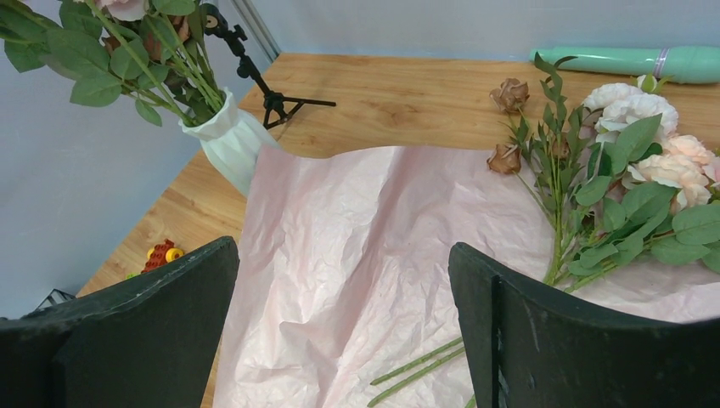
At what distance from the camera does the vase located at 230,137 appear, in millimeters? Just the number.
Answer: 408
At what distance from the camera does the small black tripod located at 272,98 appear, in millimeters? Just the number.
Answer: 686
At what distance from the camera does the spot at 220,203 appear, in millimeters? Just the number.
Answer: 686
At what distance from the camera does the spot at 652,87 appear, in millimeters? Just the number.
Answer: 451
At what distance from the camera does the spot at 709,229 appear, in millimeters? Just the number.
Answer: 327
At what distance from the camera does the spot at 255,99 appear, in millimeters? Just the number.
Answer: 849
